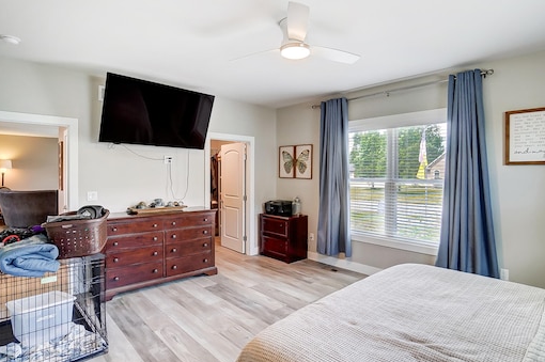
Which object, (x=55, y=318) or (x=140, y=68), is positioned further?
(x=140, y=68)

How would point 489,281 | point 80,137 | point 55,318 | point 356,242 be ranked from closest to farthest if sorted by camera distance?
point 489,281 → point 55,318 → point 80,137 → point 356,242

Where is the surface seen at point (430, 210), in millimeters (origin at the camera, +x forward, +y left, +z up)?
(3632, -1904, -357)

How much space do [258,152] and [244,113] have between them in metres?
0.69

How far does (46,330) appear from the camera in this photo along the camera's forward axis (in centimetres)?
240

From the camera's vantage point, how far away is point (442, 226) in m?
3.36

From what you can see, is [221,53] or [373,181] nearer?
[221,53]

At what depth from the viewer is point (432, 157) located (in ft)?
11.8

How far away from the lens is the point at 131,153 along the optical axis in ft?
13.0

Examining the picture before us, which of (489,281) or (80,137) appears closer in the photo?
(489,281)

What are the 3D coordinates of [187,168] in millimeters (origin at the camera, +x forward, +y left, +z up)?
(4440, 1225, 190)

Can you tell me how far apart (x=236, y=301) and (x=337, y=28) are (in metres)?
2.86

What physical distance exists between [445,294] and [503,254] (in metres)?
1.81

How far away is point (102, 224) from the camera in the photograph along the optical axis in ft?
7.51

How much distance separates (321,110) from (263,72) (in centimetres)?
141

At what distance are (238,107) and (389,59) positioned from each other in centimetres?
260

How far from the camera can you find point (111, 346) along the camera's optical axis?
2.52 m

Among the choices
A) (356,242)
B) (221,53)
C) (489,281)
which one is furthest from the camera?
(356,242)

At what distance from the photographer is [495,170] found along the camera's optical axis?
308cm

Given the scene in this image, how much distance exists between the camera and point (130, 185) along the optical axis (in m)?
3.95

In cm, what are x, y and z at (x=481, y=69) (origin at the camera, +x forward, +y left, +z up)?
(312, -219, 117)

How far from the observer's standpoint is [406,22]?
2313 millimetres

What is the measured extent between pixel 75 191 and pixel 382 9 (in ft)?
11.7
